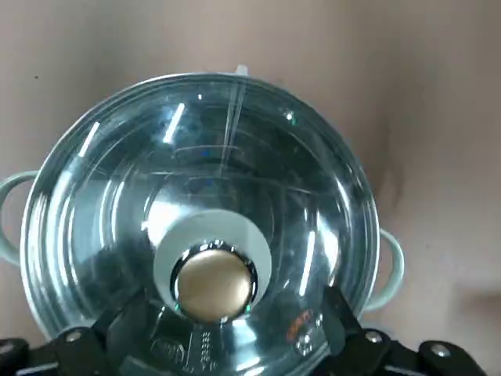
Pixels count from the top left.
Query: With respect to the gripper, is the lid knob @ column 214, row 280 located on the left or on the right?
Result: Left
Query: How far vertically does the lid knob @ column 214, row 280 sit from the gripper's forward line, in the gripper's own frame?
Result: 5 mm up
